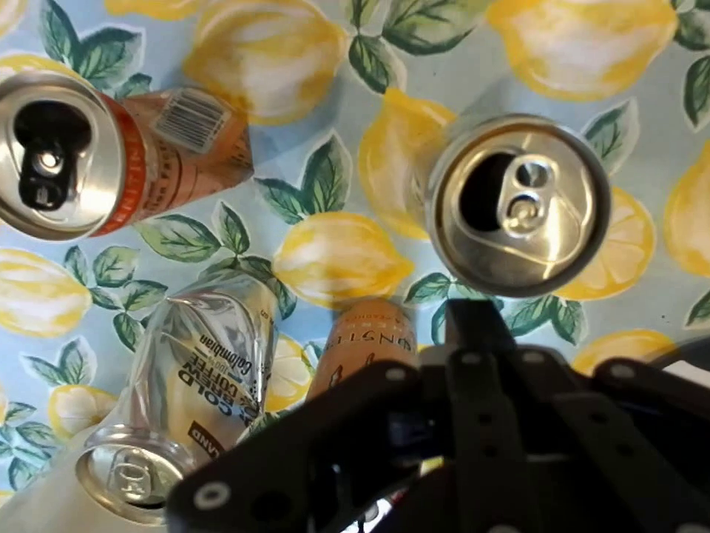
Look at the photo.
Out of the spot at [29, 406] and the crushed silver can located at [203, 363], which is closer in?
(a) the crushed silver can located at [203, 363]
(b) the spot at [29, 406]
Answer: (a)
